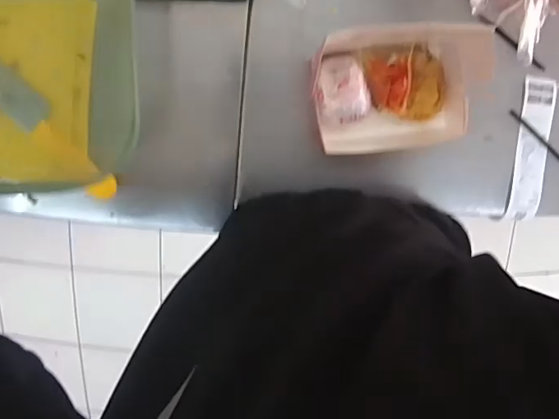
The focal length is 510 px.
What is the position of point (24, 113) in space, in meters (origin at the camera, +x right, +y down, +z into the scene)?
(-0.338, -0.117, 0.595)

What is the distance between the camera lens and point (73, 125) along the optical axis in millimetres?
604

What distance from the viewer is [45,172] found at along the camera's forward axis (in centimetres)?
61.0

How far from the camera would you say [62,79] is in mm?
591

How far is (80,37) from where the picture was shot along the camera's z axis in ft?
1.919

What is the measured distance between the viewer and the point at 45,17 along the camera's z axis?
1.876 ft

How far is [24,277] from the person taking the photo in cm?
154.2

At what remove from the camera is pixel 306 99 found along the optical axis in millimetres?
620

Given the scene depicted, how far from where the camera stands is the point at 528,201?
2.256ft

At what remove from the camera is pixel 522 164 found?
67.8cm
